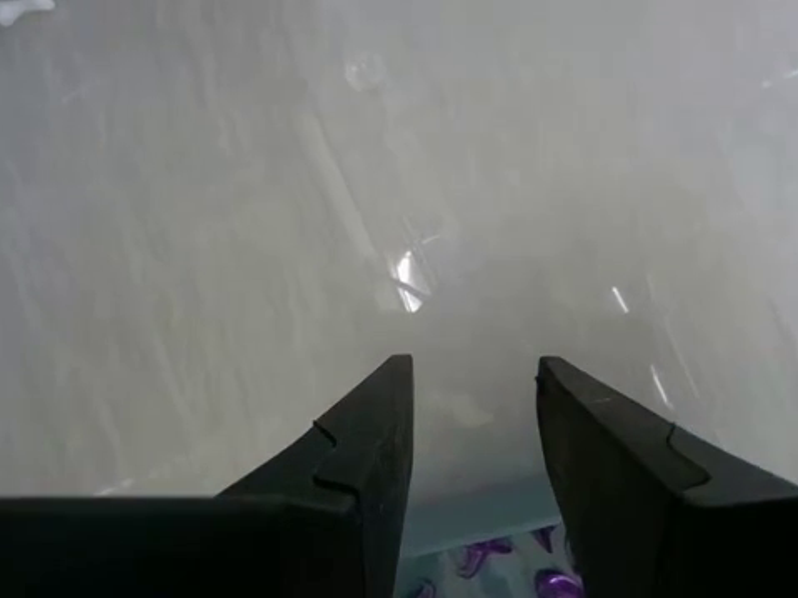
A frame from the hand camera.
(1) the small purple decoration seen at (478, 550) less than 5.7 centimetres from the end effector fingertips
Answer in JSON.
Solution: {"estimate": false}
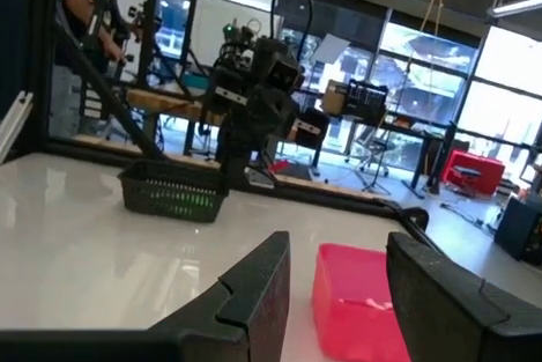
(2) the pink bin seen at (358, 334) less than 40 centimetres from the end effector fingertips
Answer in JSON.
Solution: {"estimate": true}
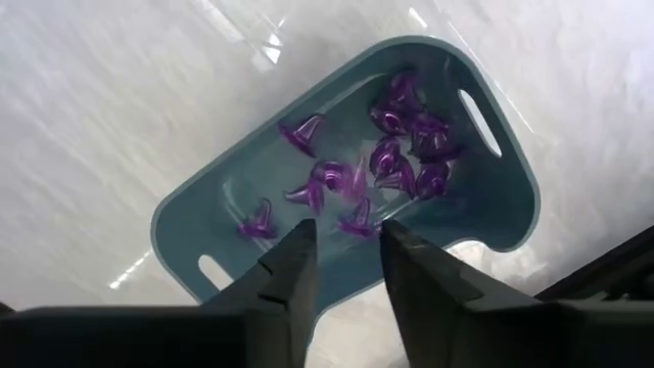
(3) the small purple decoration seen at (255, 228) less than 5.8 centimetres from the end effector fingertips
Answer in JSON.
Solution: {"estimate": false}
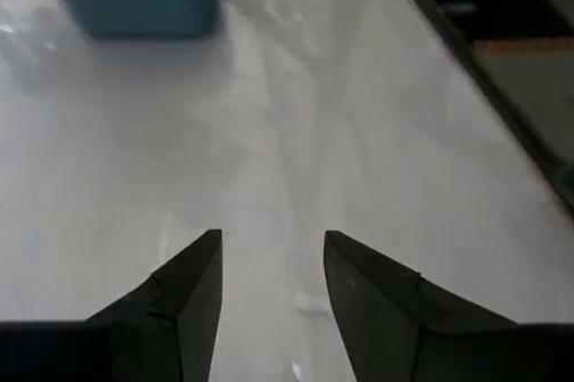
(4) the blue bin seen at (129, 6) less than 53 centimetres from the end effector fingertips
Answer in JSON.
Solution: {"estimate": true}
